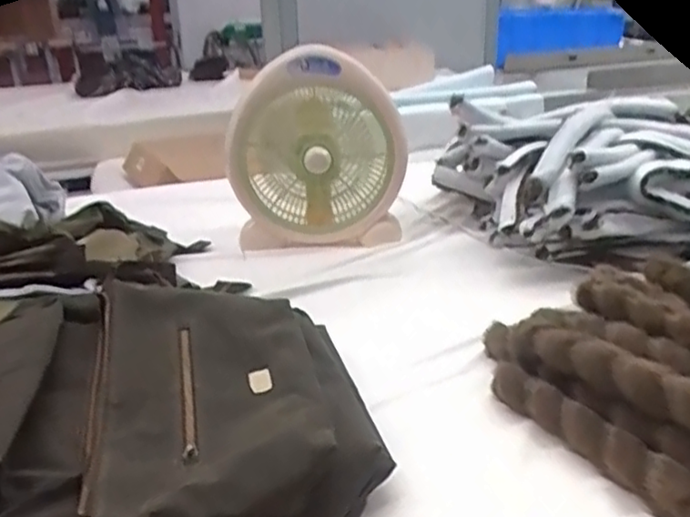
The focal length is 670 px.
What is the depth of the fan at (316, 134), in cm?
100.0
